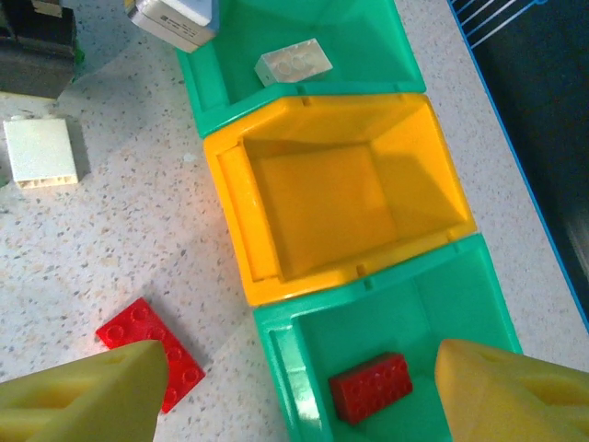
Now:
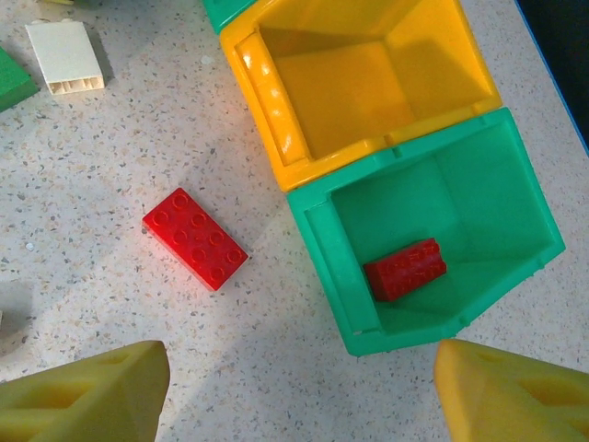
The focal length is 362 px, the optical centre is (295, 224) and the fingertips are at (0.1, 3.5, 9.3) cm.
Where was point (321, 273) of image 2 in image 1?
[281, 397]
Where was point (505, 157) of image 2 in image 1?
[477, 282]
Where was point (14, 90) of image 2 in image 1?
out of view
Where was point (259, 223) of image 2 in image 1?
[223, 331]
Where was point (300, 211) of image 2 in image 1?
[265, 330]
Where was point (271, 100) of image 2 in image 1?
[247, 212]
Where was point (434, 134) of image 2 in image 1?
[408, 263]
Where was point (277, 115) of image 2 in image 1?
[252, 227]
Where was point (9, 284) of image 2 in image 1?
out of view
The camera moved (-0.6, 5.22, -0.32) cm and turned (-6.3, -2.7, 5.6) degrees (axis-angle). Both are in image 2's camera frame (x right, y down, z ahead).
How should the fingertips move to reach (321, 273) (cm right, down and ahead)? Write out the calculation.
Same point in image 1: (281, 397)
Lens distortion: small
With the camera's turn undone = (281, 397) rotated by (6.3, 2.7, -5.6) degrees = (313, 350)
Disparity in y = 350 - 273 = 77 px
Pixels from centre = 350 - 224 = 126 px
Depth = (focal length × move down - pixels from centre × move ahead) / disparity = (362 × 5.22 - 126 × (-0.32)) / 77 = (1889.64 - (-40.32)) / 77 = 1929.96 / 77 = 25.1 cm
Right of the camera = (x - centre x) × depth / focal length = (321 - 295) × 25.1 / 362 = 1.8 cm
Down from the camera = (y - centre y) × depth / focal length = (273 - 224) × 25.1 / 362 = 3.4 cm
From the fingertips = (right, down, depth) - fingertips = (1.8, 3.4, 25.1) - (0.1, 3.5, 9.3) = (1.7, -0.1, 15.8) cm
Would closing now pinch that exact spot? no
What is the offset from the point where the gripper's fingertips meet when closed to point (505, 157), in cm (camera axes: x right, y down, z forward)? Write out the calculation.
Same point in image 1: (477, 282)
Lens distortion: small
With the camera's turn undone = (477, 282) rotated by (6.3, 2.7, -5.6) degrees = (500, 224)
Disparity in y = 224 - 157 = 67 px
Pixels from centre = 224 - 224 = 0 px
Depth = (focal length × move down - pixels from centre × move ahead) / disparity = (362 × 5.22 - 0 × (-0.32)) / 67 = (1889.64 - 0) / 67 = 1889.64 / 67 = 28.2 cm
Right of the camera ≈ 16.6 cm
Down from the camera ≈ -5.3 cm
From the fingertips = (right, down, depth) - fingertips = (16.6, -5.3, 28.2) - (0.1, 3.5, 9.3) = (16.5, -8.8, 18.9) cm
Would closing now pinch that exact spot? no
